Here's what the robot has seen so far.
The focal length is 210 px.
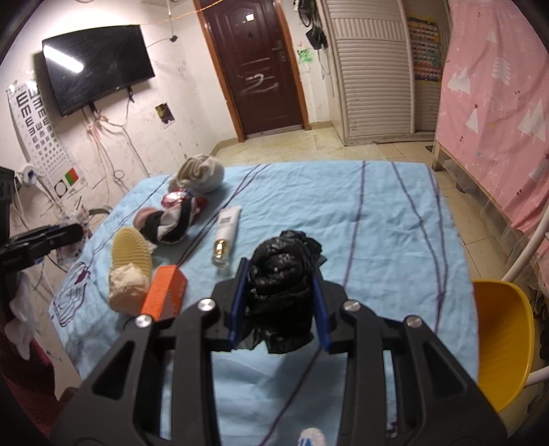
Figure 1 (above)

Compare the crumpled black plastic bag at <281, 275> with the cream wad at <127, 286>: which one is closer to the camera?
crumpled black plastic bag
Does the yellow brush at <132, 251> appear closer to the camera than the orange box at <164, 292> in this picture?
no
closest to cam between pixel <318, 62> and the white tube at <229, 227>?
white tube at <229, 227>
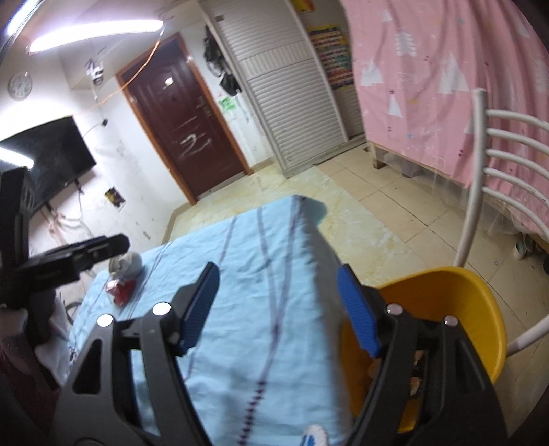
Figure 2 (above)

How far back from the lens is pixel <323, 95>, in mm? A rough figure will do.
1742
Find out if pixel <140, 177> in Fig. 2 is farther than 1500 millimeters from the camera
yes
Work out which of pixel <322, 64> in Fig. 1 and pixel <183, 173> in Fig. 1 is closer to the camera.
pixel <183, 173> in Fig. 1
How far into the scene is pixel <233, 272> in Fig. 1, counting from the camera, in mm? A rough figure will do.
192
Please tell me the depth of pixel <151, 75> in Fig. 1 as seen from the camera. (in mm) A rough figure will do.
1179
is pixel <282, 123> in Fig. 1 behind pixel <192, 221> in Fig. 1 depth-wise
yes
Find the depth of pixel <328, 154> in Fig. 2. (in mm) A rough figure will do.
2052
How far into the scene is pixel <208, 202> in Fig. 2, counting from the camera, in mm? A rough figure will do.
2473
